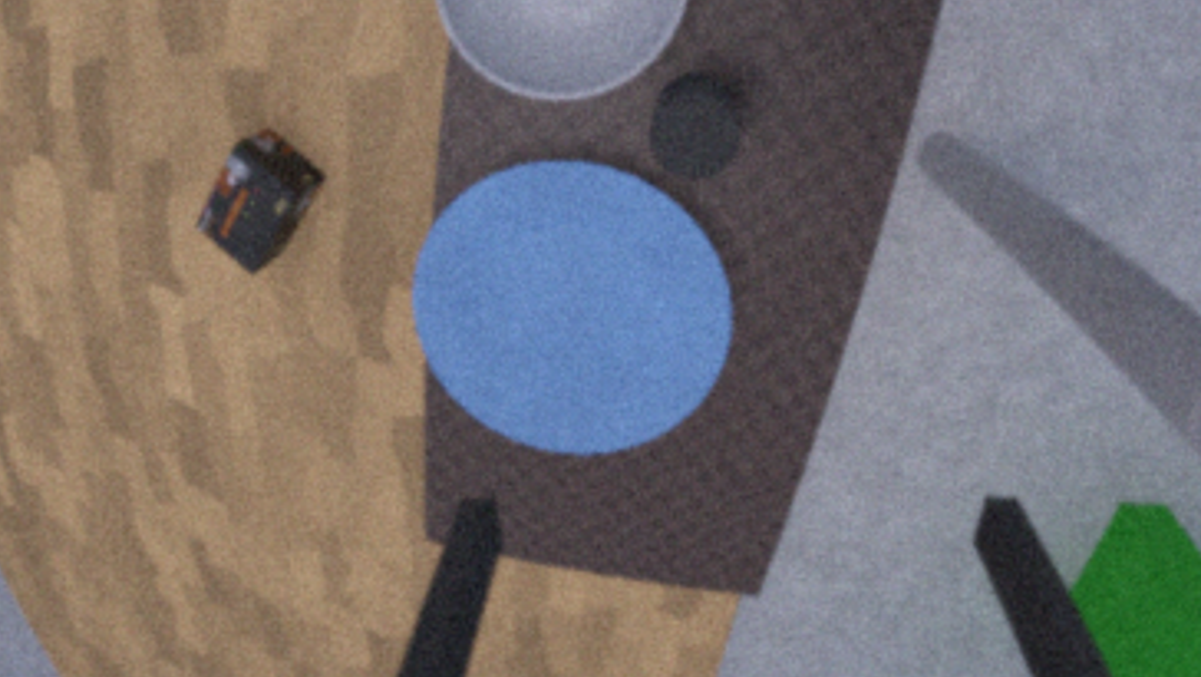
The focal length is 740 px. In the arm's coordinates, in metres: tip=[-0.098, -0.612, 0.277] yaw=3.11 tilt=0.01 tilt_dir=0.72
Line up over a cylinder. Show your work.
Cylinder: pixel (694, 127)
Going straight down, the gripper lands at: (708, 136)
Offset right in the image ≈ -0.006 m
Offset up in the image ≈ 0.005 m
Image right, in the arm's axes = (cos(yaw), sin(yaw)) = (cos(3.11), sin(3.11)) = (-1.000, 0.032)
Image up, in the arm's axes = (-sin(yaw), cos(yaw)) = (-0.032, -1.000)
Move = offset right * image right + offset up * image up = -0.006 * (-1.000, 0.032) + 0.005 * (-0.032, -1.000) = (0.006, -0.005) m
New position = tip + move = (-0.098, -0.612) + (0.006, -0.005) = (-0.092, -0.617) m
Length of the move = sqrt(0.006^2 + (-0.005)^2) = 0.008 m
Already lined up (within 0.02 m)? 0.008 < 0.02, so yes
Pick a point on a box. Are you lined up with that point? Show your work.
Box: pixel (259, 199)
Going straight down, the gripper lands at: (708, 136)
Offset right in the image ≈ -0.262 m
Offset up in the image ≈ -0.038 m
Image right, in the arm's axes = (cos(yaw), sin(yaw)) = (cos(3.11), sin(3.11)) = (-1.000, 0.032)
Image up, in the arm's axes = (-sin(yaw), cos(yaw)) = (-0.032, -1.000)
Move = offset right * image right + offset up * image up = -0.262 * (-1.000, 0.032) + (-0.038) * (-0.032, -1.000) = (0.263, 0.030) m
New position = tip + move = (-0.098, -0.612) + (0.263, 0.030) = (0.165, -0.582) m
Length of the move = sqrt(0.263^2 + 0.030^2) = 0.265 m
Lined up (within 0.02 m)? 0.265 >= 0.02, so no
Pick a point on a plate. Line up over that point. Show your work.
Plate: pixel (572, 308)
Going straight down, the gripper lands at: (708, 136)
Offset right in the image ≈ -0.079 m
Offset up in the image ≈ -0.122 m
Image right, in the arm's axes = (cos(yaw), sin(yaw)) = (cos(3.11), sin(3.11)) = (-1.000, 0.032)
Image up, in the arm's axes = (-sin(yaw), cos(yaw)) = (-0.032, -1.000)
Move = offset right * image right + offset up * image up = -0.079 * (-1.000, 0.032) + (-0.122) * (-0.032, -1.000) = (0.083, 0.119) m
New position = tip + move = (-0.098, -0.612) + (0.083, 0.119) = (-0.015, -0.493) m
Length of the move = sqrt(0.083^2 + 0.119^2) = 0.145 m
Already lined up (within 0.02 m)? 0.145 >= 0.02, so no
